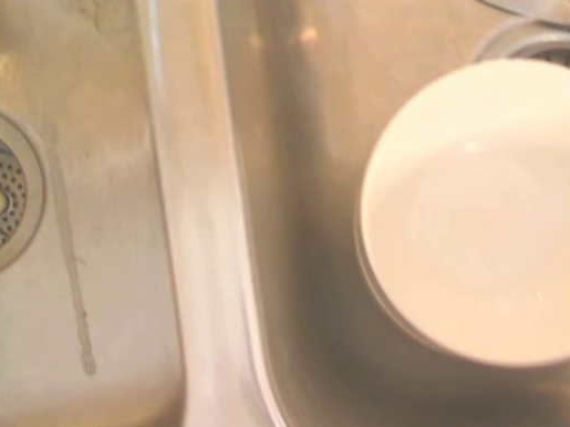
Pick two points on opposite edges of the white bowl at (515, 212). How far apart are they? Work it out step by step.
True size ≈ 14.5 cm
Edge pixels: (515, 60), (515, 365)
Size in the image = 365 - 60 = 305 px
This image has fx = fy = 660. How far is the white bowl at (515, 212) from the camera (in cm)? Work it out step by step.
Distance from the camera = focal length * true size / size in the image = 660 * 14.5 / 305 = 31.4 cm
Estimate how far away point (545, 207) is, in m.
0.327
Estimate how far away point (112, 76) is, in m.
0.425
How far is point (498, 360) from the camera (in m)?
0.315
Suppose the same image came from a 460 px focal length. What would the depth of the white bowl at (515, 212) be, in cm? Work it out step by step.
Distance from the camera = focal length * true size / size in the image = 460 * 14.5 / 305 = 21.9 cm
